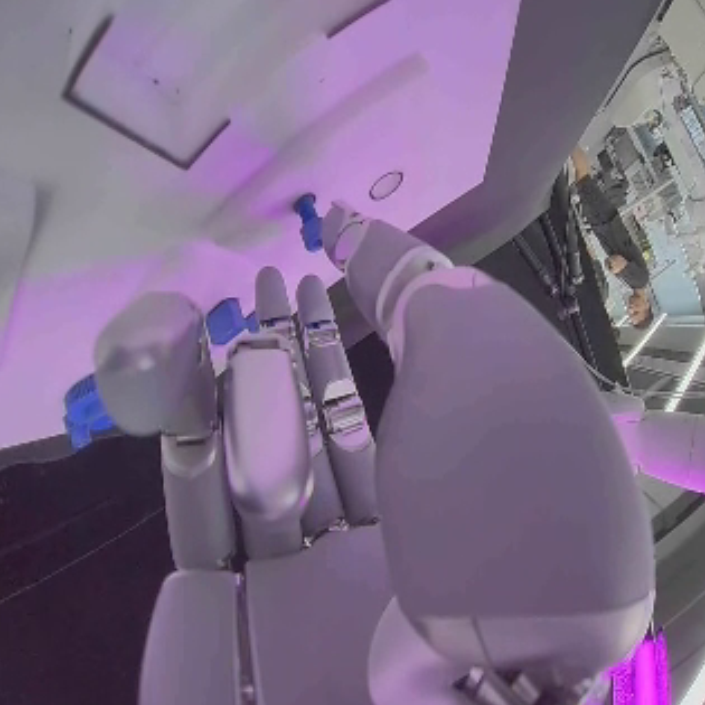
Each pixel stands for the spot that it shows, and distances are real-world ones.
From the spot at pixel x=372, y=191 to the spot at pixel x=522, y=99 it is 113 mm.
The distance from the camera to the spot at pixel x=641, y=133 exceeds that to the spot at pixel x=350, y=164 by 1626 mm.
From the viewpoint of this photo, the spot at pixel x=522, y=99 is 147 mm away.
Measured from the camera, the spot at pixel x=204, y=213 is 117 mm away.
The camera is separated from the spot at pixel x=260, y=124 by 93 mm.
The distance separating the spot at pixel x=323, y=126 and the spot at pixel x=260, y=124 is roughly 26 mm.
